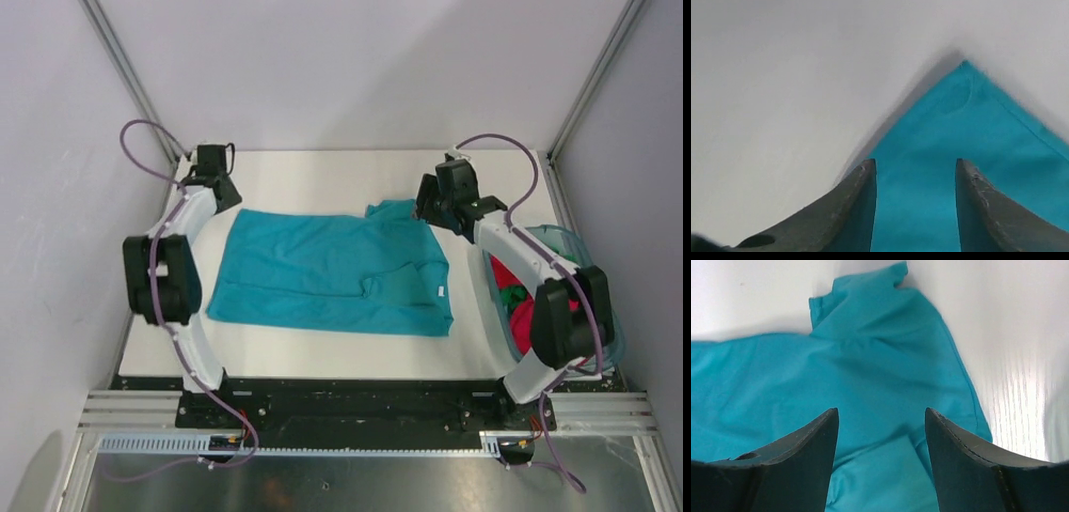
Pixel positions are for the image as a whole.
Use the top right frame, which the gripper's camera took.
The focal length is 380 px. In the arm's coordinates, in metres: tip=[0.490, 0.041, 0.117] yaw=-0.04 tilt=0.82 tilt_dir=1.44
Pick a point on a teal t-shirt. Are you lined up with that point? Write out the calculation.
Teal t-shirt: pixel (996, 139)
Spot straight below the gripper: (900, 143)
Gap right in the picture ≈ 0.064 m
Gap up in the picture ≈ 0.002 m
Picture right, in the arm's axes = (cos(yaw), sin(yaw)) = (cos(-0.04), sin(-0.04)) = (0.999, -0.040)
Picture up, in the arm's axes = (-sin(yaw), cos(yaw)) = (0.040, 0.999)
Move = gap right · picture right + gap up · picture up = 0.064 · (0.999, -0.040) + 0.002 · (0.040, 0.999) = (0.064, -0.001) m
Target = tip + move = (0.490, 0.041) + (0.064, -0.001) = (0.554, 0.040) m
Length of the move = √(0.064² + (-0.001)²) = 0.064 m
Lined up (within 0.02 m)? 0.064 ≥ 0.02, so no
